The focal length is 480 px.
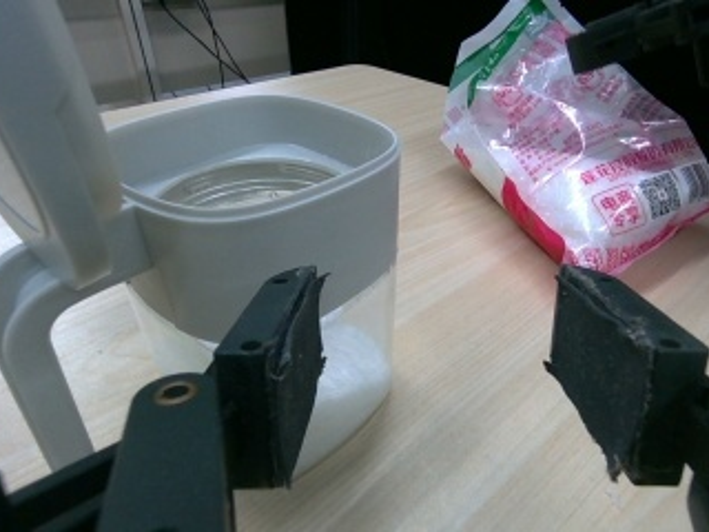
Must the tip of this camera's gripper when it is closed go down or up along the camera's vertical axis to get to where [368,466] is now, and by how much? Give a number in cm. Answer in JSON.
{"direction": "down", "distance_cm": 6.2}

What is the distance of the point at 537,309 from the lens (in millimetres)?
229

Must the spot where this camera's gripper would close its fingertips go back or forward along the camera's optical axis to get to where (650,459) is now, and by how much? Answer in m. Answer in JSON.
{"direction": "back", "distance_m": 0.042}

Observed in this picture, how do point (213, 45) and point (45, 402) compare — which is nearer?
point (45, 402)

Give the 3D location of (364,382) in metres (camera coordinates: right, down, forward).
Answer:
(0.004, 0.040, 0.165)

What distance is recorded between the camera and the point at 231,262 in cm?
10.9

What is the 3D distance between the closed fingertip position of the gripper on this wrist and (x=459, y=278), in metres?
0.143

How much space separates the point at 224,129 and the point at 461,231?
16.9 centimetres

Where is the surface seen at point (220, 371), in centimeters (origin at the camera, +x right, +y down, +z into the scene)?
(-1.9, 1.5, 7.1)

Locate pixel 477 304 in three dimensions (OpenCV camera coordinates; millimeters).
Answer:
(61, 19, 233)

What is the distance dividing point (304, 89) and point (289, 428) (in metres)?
0.524

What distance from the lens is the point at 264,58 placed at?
5.911ft

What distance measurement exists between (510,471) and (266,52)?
1877 millimetres

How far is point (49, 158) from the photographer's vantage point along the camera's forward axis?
0.229 feet

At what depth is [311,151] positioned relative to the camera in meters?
0.162

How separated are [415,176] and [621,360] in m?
0.294

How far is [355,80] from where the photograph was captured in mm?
582

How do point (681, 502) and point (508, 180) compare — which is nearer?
point (681, 502)

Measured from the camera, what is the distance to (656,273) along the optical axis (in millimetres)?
248

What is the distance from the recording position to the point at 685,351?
0.211 feet

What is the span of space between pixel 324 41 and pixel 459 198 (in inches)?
50.65

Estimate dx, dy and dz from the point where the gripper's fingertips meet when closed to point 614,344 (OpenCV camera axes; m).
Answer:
(0.022, 0.006, -0.037)

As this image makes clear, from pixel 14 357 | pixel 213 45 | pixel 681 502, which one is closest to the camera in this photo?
pixel 14 357

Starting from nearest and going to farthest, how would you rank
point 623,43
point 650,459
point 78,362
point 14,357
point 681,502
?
point 650,459, point 14,357, point 681,502, point 78,362, point 623,43

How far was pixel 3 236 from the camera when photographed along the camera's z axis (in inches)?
11.82

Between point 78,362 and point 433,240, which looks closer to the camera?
point 78,362

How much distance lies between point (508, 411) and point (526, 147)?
0.162 metres
